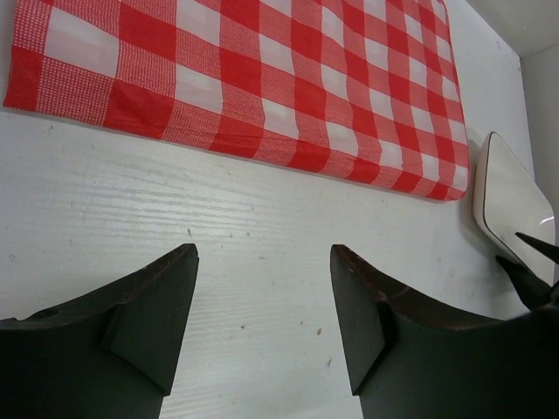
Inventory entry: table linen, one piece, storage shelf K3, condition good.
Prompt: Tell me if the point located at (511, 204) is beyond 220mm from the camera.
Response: yes

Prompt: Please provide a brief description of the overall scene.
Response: A red-and-white checked cloth lies across a pale work surface. Two dark gripper fingers extend into view from the bottom, and a white object with rounded edges is at the right beside a black item.

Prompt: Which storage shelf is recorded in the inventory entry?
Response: The recorded storage shelf is K3.

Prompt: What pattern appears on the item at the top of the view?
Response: A checked pattern

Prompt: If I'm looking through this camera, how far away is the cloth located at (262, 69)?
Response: 249mm

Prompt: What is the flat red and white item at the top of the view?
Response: It is a piece of cloth.

